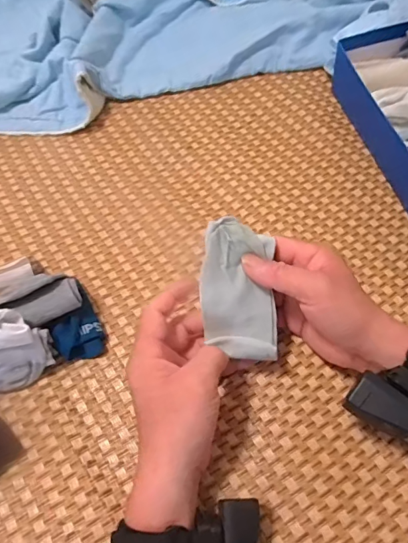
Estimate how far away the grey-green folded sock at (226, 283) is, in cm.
35.7
